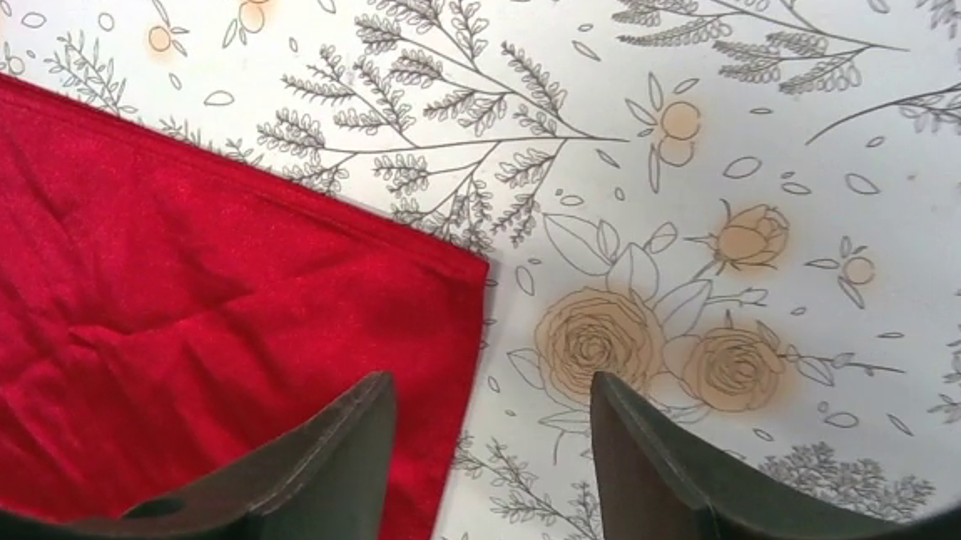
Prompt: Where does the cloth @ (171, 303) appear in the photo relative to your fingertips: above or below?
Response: The cloth @ (171, 303) appears above the fingertips in the photo.

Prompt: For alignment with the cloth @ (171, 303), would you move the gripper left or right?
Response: The cloth @ (171, 303)? left.

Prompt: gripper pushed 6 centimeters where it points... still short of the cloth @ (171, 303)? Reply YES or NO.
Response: YES.

